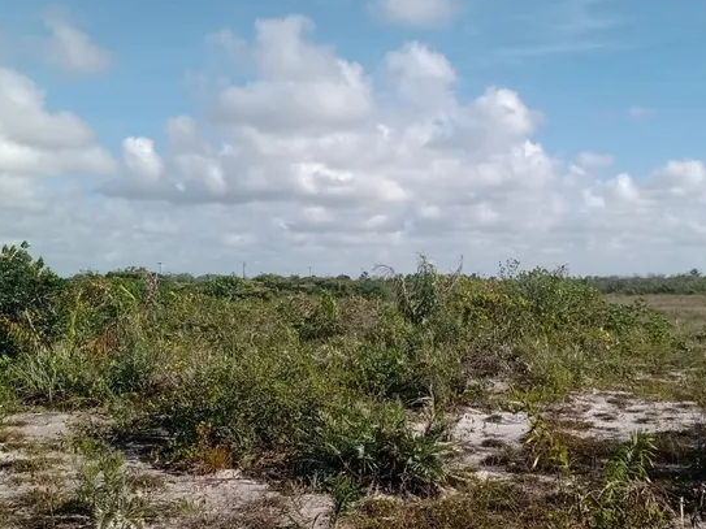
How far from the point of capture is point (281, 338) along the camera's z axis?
1266cm

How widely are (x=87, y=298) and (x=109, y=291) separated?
36cm

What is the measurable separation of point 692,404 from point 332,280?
20555 mm

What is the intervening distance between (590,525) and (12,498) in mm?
4819

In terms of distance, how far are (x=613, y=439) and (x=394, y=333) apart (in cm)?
452

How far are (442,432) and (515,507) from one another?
109cm

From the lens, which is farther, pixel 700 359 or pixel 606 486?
pixel 700 359

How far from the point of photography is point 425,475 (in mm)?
6858

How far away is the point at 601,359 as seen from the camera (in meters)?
12.3

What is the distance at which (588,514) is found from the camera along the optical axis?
5280mm

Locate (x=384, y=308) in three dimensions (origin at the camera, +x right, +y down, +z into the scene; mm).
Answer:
(565, 797, 14180)

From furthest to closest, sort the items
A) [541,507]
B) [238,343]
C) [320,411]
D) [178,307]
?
[178,307], [238,343], [320,411], [541,507]

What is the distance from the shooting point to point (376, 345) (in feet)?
39.0

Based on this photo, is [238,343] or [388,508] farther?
[238,343]

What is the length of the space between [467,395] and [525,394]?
3.04 feet

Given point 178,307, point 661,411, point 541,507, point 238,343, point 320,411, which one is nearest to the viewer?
point 541,507

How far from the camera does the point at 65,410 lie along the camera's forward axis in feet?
32.9

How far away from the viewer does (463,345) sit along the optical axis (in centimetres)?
1188

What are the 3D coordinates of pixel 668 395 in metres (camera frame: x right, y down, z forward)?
(4.26, 1.78, 10.51)

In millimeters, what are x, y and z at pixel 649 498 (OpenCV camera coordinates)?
(1928, 1524, 5064)

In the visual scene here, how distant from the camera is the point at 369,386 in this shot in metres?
9.97

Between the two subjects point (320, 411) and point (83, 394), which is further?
point (83, 394)

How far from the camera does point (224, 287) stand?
820 inches
